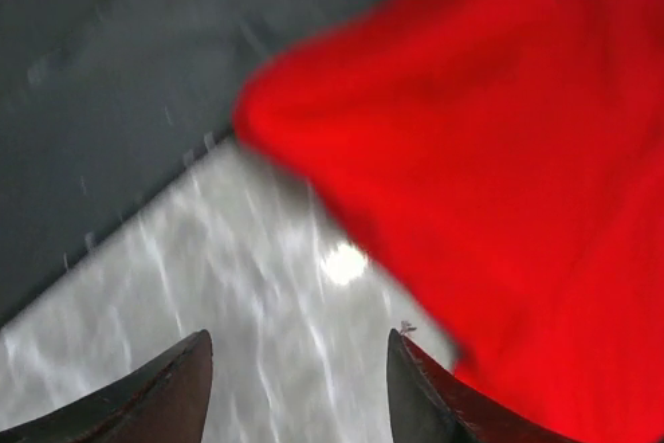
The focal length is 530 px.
(1) How far are you from the red t-shirt at <546, 177>? Measure from the fingertips. Report lengths in cm. Round it. Leave out the unit.
Solution: 16
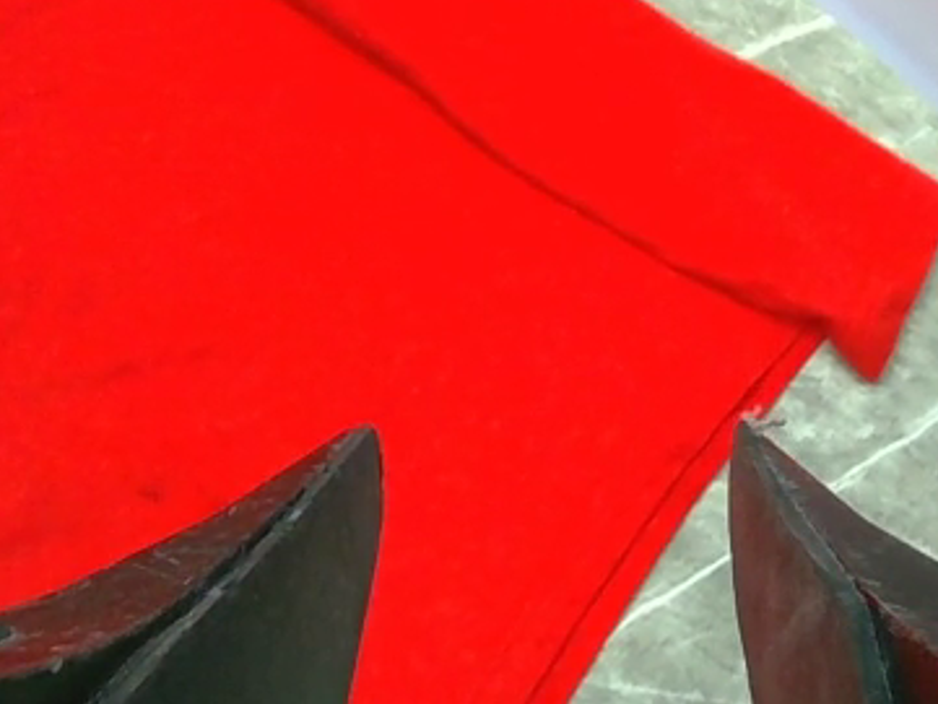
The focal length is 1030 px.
(2) How far are you from the t-shirt at <128, 102>? Measure from the fingertips. Report lengths in cm. Round it. Leave out the unit.
Solution: 26
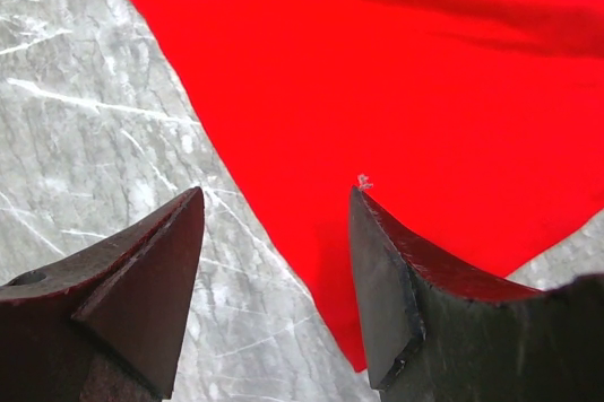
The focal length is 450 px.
(3) How far are you from the shirt at <428, 24>? Measure from the fingertips. Report lengths in cm. Round it. Leave out the unit.
Solution: 13
